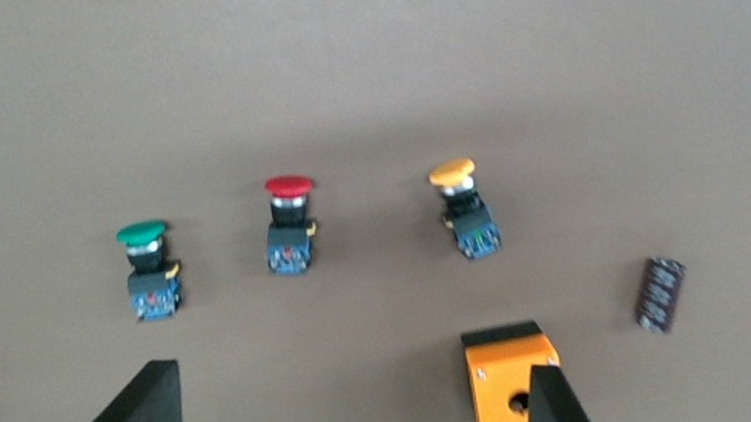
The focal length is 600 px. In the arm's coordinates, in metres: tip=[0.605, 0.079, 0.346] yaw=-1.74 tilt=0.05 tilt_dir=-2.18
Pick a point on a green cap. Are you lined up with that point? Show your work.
Green cap: at (138, 234)
Where the gripper would land: (365, 177)
Gap right in the image ≈ -0.187 m
Gap up in the image ≈ -0.040 m
Image right, in the arm's axes = (cos(yaw), sin(yaw)) = (cos(-1.74), sin(-1.74)) = (-0.168, -0.986)
Image up, in the arm's axes = (-sin(yaw), cos(yaw)) = (0.986, -0.168)
Move = gap right * image right + gap up * image up = -0.187 * (-0.168, -0.986) + (-0.040) * (0.986, -0.168) = (-0.008, 0.191) m
New position = tip + move = (0.605, 0.079) + (-0.008, 0.191) = (0.597, 0.270) m
Distance to move = sqrt((-0.008)^2 + 0.191^2) = 0.191 m
Lined up (within 0.02 m)? 0.191 >= 0.02, so no
